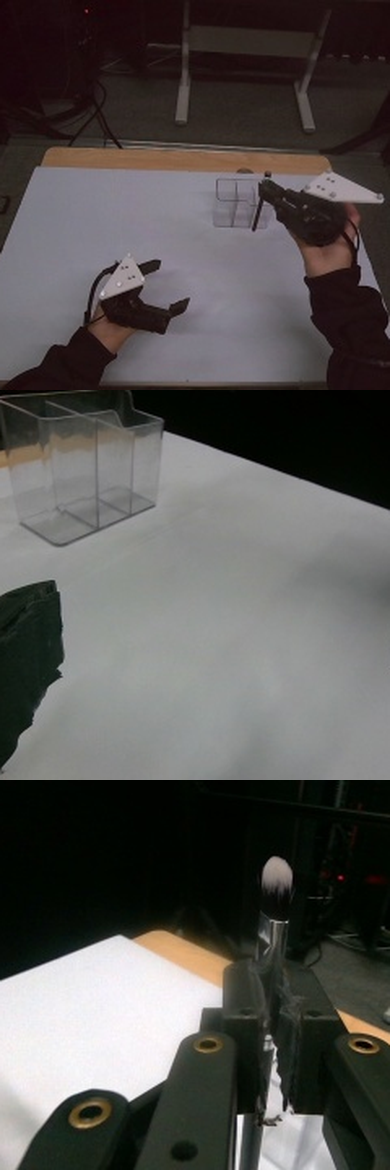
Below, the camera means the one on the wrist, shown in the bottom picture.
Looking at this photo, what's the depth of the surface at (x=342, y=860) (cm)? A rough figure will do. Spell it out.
one hundred ninety-one centimetres
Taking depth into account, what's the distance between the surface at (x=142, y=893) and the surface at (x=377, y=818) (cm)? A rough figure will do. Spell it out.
ninety-four centimetres
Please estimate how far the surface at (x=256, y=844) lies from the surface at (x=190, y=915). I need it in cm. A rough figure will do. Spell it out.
forty-eight centimetres
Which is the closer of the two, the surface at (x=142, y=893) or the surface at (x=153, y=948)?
the surface at (x=153, y=948)
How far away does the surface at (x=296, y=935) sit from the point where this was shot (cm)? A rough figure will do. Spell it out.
one hundred seventy centimetres
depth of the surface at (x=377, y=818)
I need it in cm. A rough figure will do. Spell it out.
ninety-two centimetres
